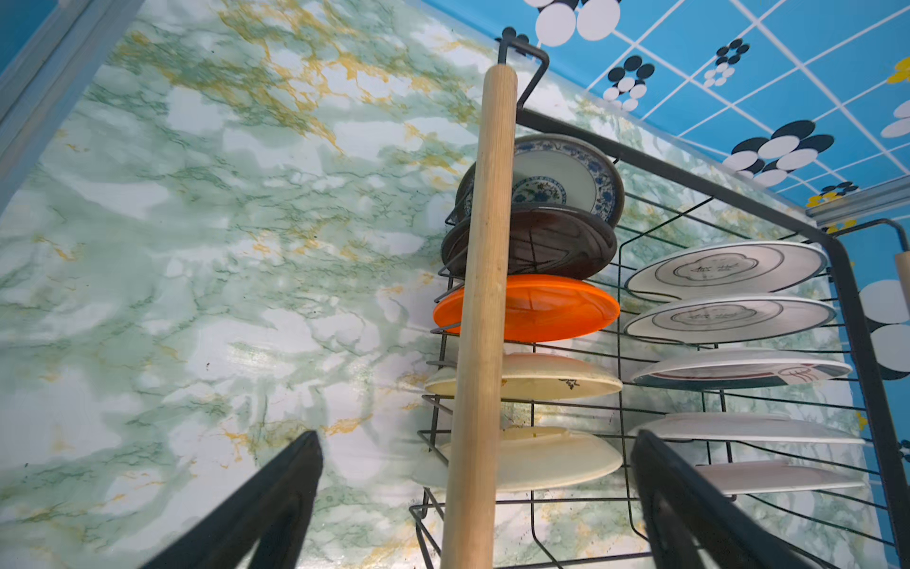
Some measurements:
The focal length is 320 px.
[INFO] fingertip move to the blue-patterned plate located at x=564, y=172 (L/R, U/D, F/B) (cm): right: 8, up: 3, forward: 21
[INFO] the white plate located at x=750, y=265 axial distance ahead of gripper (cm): 24
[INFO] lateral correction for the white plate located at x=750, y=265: right
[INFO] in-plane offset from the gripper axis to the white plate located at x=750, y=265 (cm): right: 30, down: 6
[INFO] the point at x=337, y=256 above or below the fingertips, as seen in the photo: above
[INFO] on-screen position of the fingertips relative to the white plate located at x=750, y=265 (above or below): below
